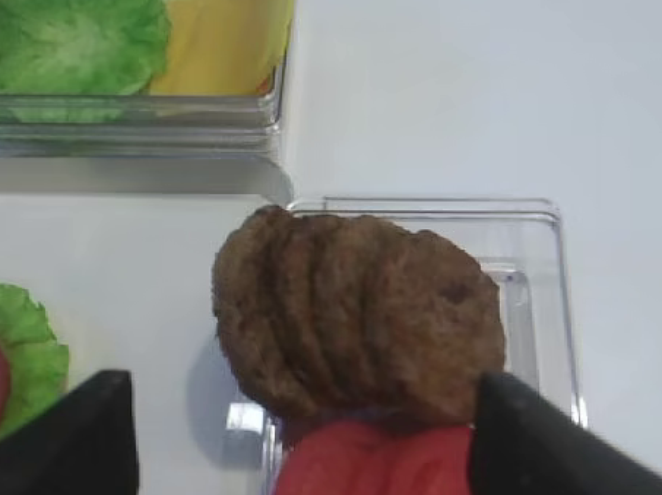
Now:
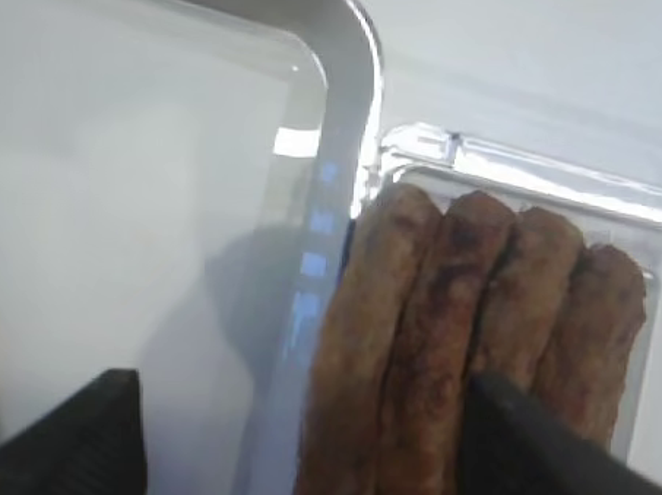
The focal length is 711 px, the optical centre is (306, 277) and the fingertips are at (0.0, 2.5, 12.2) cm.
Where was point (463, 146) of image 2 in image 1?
[333, 202]
